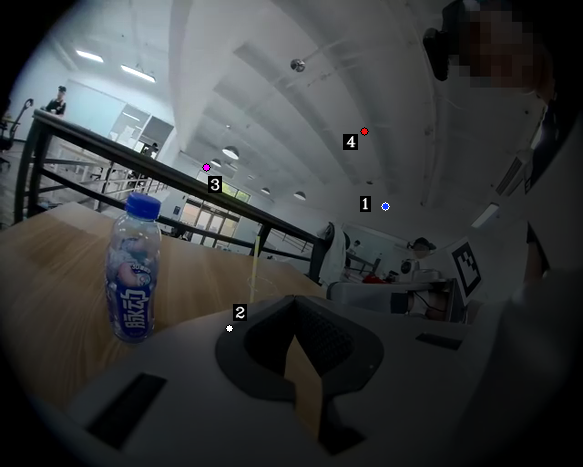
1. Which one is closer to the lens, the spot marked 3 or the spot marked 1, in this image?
spot marked 1
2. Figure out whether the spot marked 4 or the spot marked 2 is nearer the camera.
spot marked 2
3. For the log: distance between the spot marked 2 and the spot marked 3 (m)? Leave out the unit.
7.53
